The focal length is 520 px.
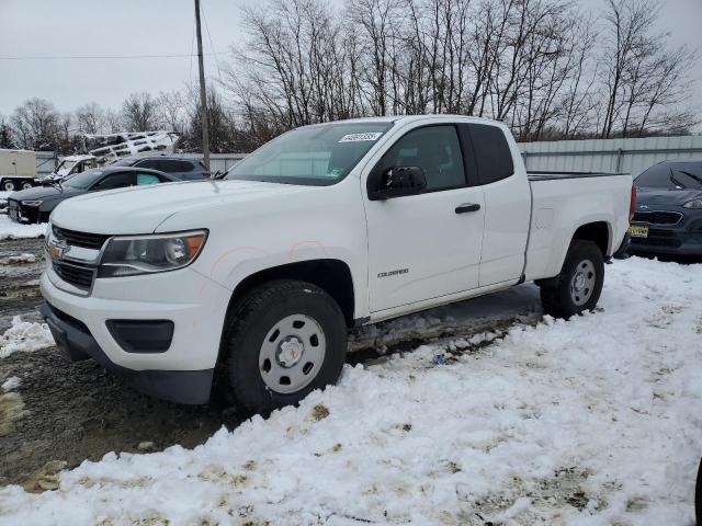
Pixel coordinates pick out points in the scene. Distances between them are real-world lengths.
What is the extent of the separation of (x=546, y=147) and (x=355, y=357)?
14.4 meters

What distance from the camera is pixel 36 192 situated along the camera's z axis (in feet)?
39.0

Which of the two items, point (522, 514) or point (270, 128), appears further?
point (270, 128)

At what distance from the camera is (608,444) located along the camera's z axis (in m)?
2.85

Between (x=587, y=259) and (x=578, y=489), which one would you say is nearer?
(x=578, y=489)

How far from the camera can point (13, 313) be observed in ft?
17.3

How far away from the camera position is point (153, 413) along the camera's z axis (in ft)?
10.6

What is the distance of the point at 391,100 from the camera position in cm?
2369

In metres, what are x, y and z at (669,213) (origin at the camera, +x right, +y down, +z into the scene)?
(4.87, -0.76, 7.99)

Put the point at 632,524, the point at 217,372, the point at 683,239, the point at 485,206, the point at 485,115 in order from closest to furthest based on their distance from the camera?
the point at 632,524
the point at 217,372
the point at 485,206
the point at 683,239
the point at 485,115

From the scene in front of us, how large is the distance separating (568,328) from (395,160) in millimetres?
2341

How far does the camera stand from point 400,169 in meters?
3.33

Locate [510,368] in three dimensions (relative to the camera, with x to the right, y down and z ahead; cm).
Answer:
(117, 77, 383)

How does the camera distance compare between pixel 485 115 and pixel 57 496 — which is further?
pixel 485 115

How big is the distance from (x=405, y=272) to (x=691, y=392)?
80.2 inches

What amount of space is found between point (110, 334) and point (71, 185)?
10.9 meters

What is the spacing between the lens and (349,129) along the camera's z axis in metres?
3.97

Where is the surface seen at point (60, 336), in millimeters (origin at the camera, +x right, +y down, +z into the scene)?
(-1646, 420, 2967)

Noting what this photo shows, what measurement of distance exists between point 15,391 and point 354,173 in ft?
8.85

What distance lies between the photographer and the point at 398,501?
93.3 inches

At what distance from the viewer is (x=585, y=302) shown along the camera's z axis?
5242 mm

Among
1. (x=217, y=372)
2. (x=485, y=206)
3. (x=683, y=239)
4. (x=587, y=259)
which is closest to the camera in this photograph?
(x=217, y=372)

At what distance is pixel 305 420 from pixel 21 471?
1452 millimetres
